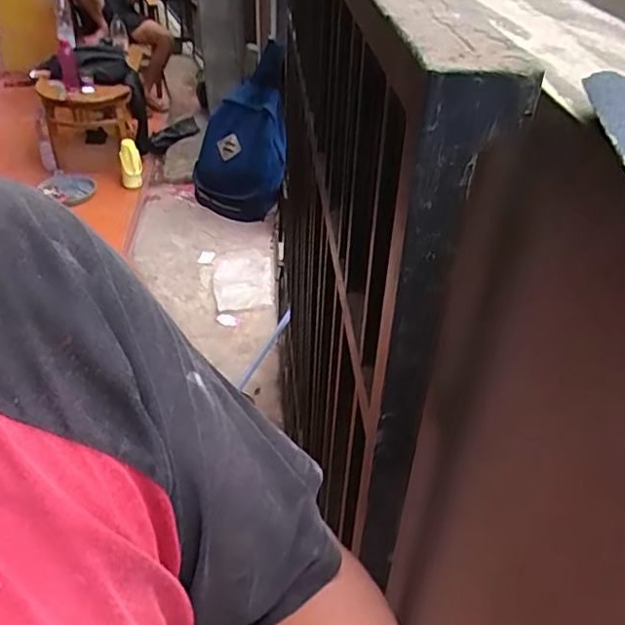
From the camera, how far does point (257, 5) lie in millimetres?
2080

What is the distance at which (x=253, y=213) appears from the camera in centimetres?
166.0

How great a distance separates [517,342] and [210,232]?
2.31 m

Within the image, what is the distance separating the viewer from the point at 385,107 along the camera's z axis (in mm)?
372

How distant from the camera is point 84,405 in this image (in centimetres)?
22.1

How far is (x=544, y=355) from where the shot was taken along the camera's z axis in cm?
39.3

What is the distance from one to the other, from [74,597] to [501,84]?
29.3 centimetres

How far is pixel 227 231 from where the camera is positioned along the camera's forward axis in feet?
8.45

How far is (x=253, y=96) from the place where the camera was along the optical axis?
5.512 feet

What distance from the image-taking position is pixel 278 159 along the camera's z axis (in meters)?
1.55

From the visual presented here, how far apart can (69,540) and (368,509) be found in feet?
1.19

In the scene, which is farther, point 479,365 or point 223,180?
point 223,180

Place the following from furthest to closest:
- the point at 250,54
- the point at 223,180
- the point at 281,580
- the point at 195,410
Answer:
1. the point at 250,54
2. the point at 223,180
3. the point at 281,580
4. the point at 195,410

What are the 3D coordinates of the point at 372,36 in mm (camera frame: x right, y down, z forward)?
(41, -185, 408)

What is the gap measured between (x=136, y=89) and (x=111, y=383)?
249.4cm

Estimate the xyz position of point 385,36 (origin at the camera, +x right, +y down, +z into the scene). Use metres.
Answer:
(0.046, -0.173, 0.380)

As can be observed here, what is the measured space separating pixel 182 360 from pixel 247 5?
2193mm

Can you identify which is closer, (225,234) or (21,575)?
(21,575)

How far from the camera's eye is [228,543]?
0.30m

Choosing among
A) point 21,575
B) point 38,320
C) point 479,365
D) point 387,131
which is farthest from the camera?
point 479,365

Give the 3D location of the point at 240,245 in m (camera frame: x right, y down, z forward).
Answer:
(-0.305, -0.284, 2.559)

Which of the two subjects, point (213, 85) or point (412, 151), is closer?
point (412, 151)

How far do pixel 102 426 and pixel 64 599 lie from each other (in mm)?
58
